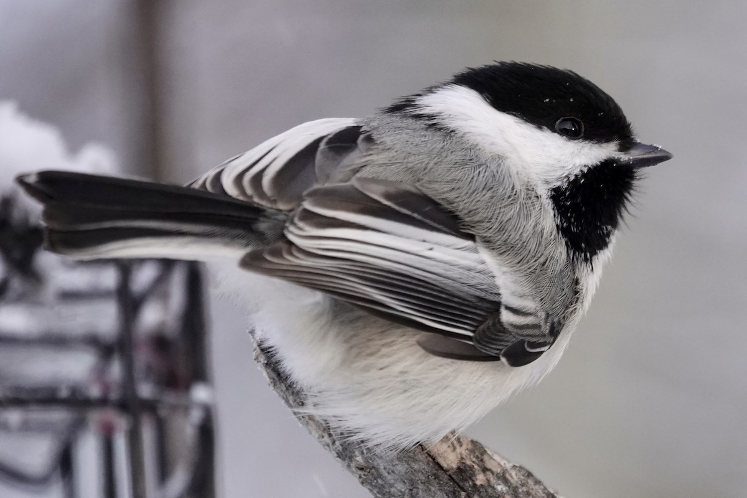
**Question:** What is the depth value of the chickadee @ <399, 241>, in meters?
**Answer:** I'd estimate 0.176 meters.

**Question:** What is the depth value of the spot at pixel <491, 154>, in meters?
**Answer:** I'd estimate 0.198 meters.

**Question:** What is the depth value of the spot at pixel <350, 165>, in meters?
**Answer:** I'd estimate 0.188 meters.

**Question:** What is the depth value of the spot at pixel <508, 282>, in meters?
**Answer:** I'd estimate 0.186 meters.

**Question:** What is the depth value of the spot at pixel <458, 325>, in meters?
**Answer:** I'd estimate 0.180 meters.

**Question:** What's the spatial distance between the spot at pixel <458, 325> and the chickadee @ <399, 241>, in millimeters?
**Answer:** Approximately 19 millimeters.

